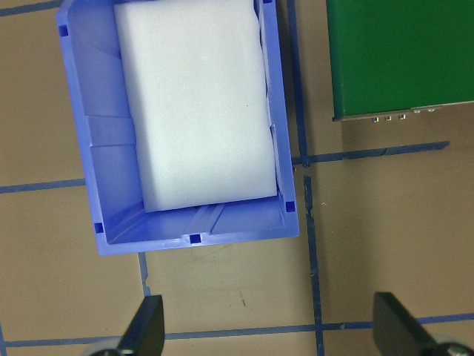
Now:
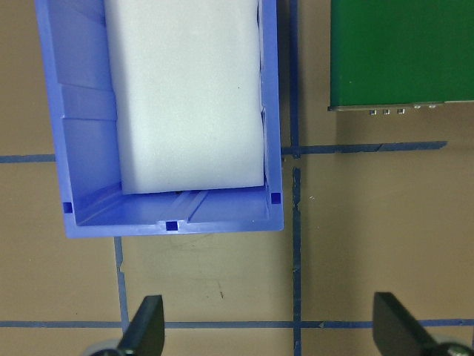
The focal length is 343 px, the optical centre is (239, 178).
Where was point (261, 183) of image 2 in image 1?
[274, 193]
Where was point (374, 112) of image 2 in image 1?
[376, 119]
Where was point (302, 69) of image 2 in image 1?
[305, 83]
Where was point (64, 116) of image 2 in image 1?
[91, 144]
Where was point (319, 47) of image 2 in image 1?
[320, 62]
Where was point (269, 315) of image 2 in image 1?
[290, 320]
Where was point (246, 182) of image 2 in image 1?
[261, 193]
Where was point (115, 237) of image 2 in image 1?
[140, 253]
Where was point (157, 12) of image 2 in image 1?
[167, 42]
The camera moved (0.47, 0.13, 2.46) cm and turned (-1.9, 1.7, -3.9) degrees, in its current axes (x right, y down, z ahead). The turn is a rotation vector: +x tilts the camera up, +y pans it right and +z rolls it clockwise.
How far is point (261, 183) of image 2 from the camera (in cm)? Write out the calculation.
Same point in image 1: (274, 193)
Lens distortion: small
Without the rotation = (274, 193) rotated by (1.9, -1.7, 3.9) degrees = (263, 184)
Disparity in x = 263 - 261 = 2 px, too small to triangulate
Depth by eye ≈ 40.4 cm
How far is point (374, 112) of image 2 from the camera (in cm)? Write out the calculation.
Same point in image 1: (376, 119)
Lens distortion: small
Without the rotation = (376, 119) rotated by (1.9, -1.7, 3.9) degrees = (369, 117)
Disparity in x = 369 - 374 = -5 px, too small to triangulate
Depth by eye ≈ 35.6 cm
